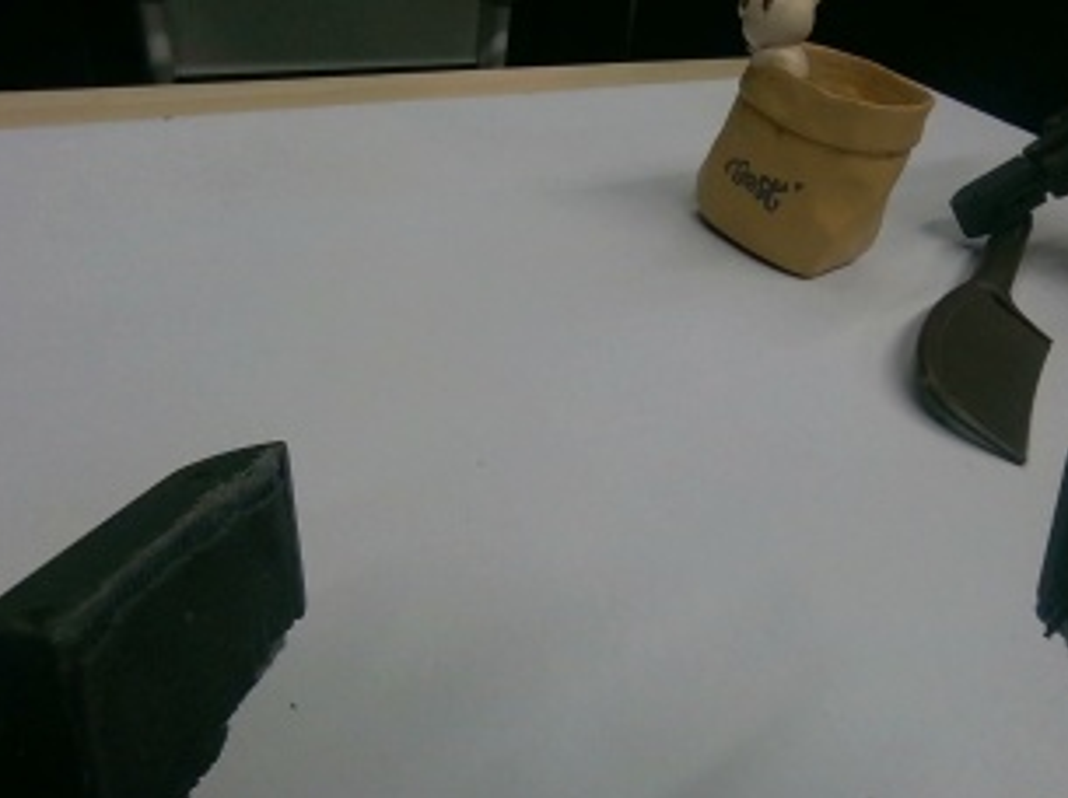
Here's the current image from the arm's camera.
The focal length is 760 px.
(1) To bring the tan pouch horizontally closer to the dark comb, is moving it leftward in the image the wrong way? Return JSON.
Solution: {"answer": "yes"}
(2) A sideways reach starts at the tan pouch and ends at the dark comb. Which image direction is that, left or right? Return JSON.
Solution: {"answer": "right"}
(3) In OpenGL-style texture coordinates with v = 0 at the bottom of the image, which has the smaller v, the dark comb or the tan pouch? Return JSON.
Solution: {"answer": "the dark comb"}
